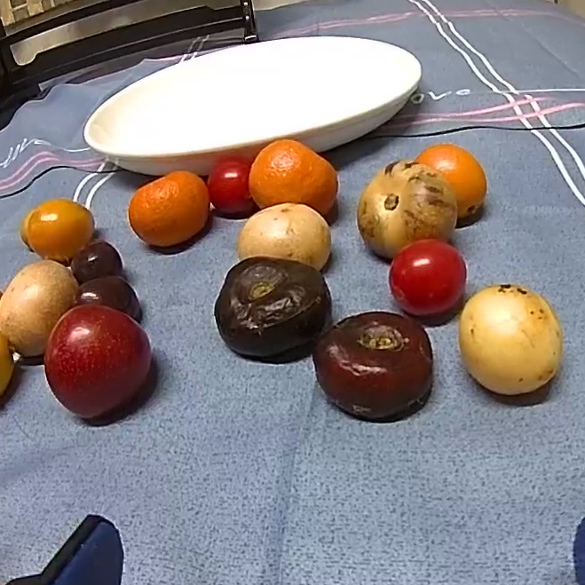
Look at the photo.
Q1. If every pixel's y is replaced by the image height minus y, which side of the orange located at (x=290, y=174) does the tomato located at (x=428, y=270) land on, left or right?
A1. right

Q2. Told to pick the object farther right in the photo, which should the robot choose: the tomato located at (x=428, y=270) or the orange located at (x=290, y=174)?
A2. the tomato

